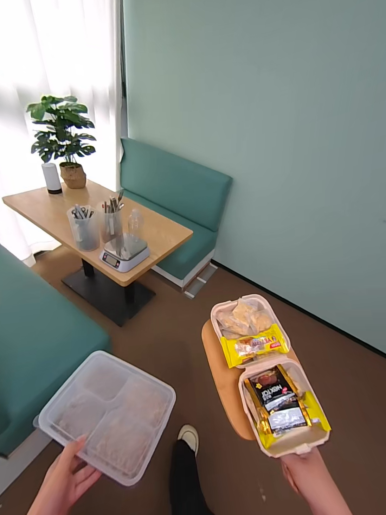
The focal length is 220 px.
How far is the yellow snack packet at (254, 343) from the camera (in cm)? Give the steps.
Endpoints: (223, 353), (284, 337)
True size ≈ 13.2 cm
Apparent size = √((284 - 223)² + (353 - 337)²) = 63 px
Depth = focal length × true size / apparent size = 220 × 13.2 / 63 = 46.1 cm
